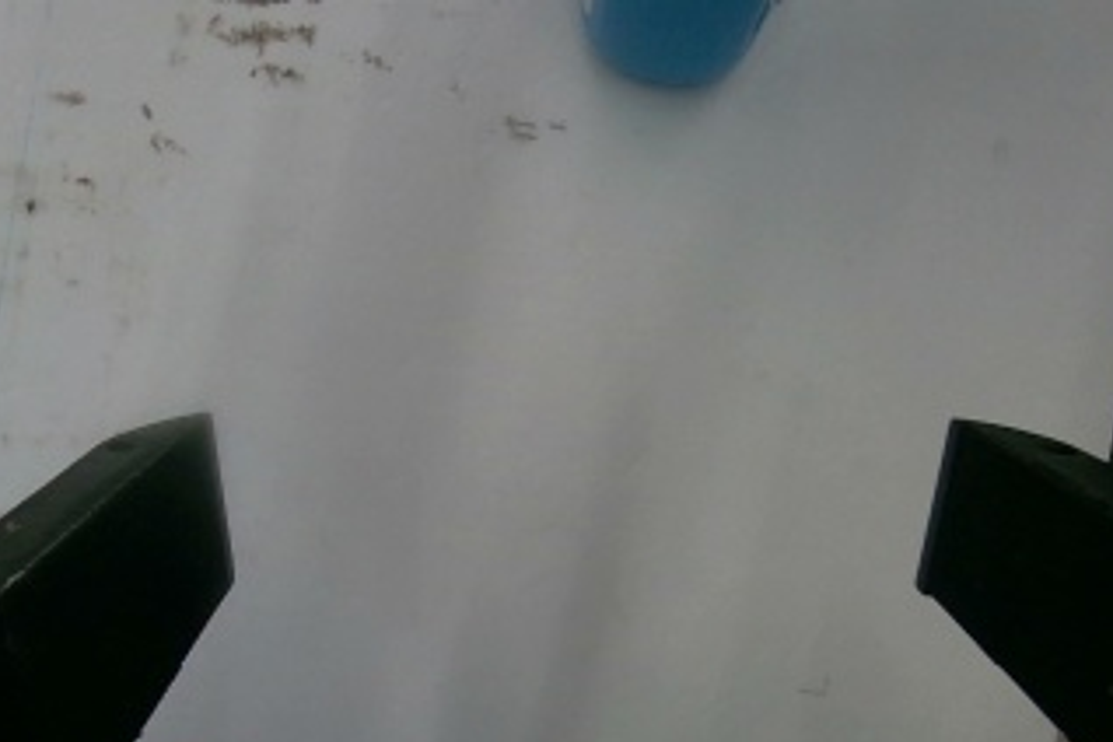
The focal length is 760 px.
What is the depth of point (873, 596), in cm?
19.5
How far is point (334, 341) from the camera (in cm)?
20.4
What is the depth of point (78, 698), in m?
0.068
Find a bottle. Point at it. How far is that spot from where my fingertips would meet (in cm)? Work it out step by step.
Where the fingertips would meet: at (562, 470), depth ≈ 11.4 cm
Bottle: at (673, 43), depth ≈ 17.7 cm
Ahead = object depth - fingertip depth = 17.7 - 11.4 = 6.3 cm
Right of the fingertips ≈ 3.2 cm
Down from the fingertips ≈ -9.6 cm
Distance = sqrt(ahead^2 + right^2 + down^2) = sqrt(6.3^2 + 3.2^2 + (-9.6)^2) = 11.9 cm
